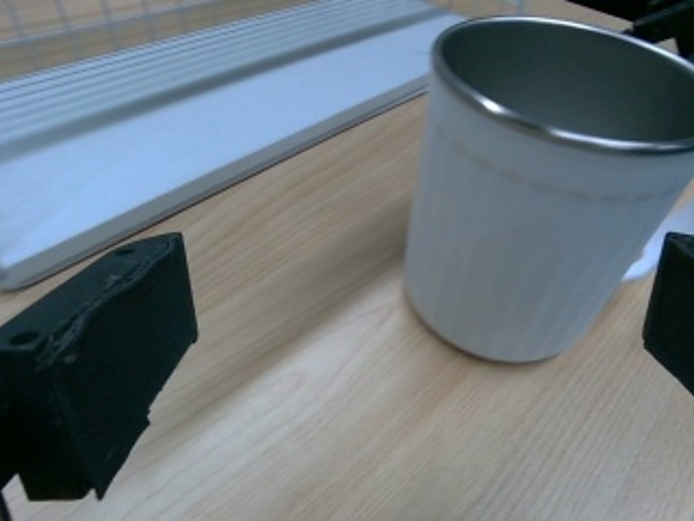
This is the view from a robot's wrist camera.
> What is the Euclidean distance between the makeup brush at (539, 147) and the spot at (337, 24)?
I can't answer that: there isn't a makeup brush in the photo.
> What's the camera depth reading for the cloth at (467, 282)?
This photo doesn't show any cloth.
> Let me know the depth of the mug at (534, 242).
The distance between the lens and the mug at (534, 242) is 136 mm.
